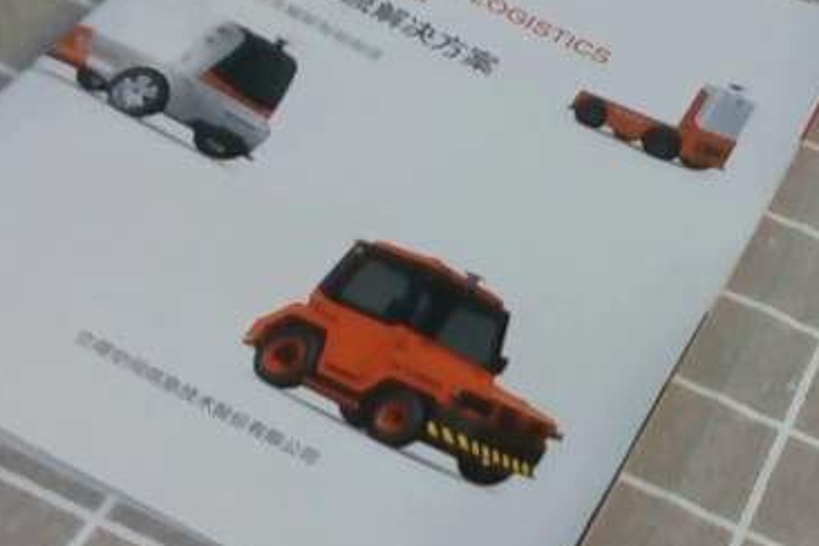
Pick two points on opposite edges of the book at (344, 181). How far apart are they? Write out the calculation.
True span ≈ 21.1 cm
Edge pixels: (60, 39), (683, 351)
Span in pixels = √((683 − 60)² + (351 − 39)²) = 697 px
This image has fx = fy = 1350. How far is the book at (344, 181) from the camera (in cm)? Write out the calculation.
Distance from the camera = focal length × true span / span in pixels = 1350 × 21.1 / 697 = 40.9 cm
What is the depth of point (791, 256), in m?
0.43
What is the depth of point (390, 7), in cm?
45.4
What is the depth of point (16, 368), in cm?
34.9
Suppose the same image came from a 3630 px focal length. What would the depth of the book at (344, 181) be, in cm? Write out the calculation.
Distance from the camera = focal length × true span / span in pixels = 3630 × 21.1 / 697 = 109.9 cm
